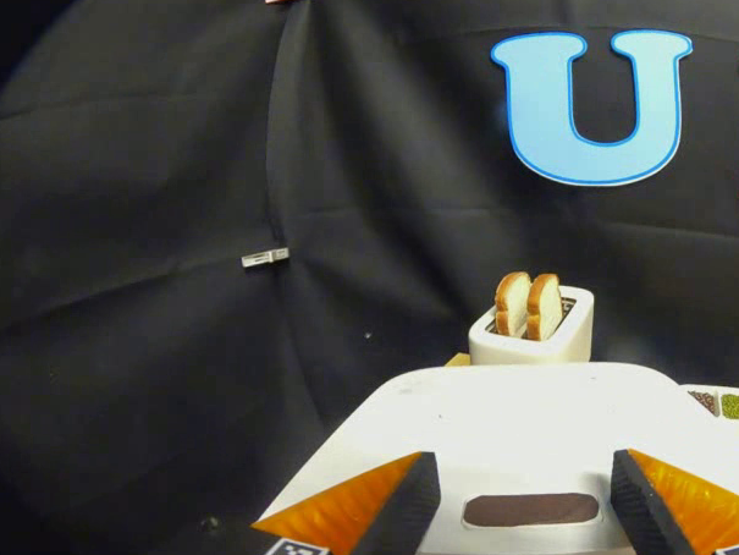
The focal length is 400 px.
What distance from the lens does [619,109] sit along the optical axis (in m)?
0.424

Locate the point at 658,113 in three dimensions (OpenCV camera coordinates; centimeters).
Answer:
(37.4, -27.9, 38.9)

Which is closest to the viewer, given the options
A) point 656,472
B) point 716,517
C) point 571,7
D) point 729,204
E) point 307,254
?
point 716,517

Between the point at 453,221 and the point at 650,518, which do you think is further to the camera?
the point at 453,221

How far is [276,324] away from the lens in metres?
0.897

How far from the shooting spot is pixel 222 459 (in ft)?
2.614

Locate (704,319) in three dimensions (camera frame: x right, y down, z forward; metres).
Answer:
(0.487, 0.070, 0.417)

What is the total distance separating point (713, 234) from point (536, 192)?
0.919 feet

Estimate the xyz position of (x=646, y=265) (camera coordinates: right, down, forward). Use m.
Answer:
(0.396, -0.024, 0.460)

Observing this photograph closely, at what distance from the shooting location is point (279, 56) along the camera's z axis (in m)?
0.765

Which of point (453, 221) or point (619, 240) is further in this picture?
point (453, 221)

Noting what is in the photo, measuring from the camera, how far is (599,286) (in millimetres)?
515

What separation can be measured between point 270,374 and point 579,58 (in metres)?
0.938

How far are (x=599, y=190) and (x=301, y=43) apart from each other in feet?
2.420

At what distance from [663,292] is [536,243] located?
219mm

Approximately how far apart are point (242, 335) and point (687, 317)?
863mm

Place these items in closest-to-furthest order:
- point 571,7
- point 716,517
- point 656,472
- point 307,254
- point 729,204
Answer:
point 716,517
point 656,472
point 729,204
point 571,7
point 307,254

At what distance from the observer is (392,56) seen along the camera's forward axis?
2.064 feet

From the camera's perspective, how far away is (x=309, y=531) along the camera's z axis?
0.313 feet

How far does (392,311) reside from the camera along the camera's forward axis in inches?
30.63

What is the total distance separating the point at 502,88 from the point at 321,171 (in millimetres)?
406

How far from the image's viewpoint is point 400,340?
79.2cm

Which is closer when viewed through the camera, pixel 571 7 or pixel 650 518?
pixel 650 518
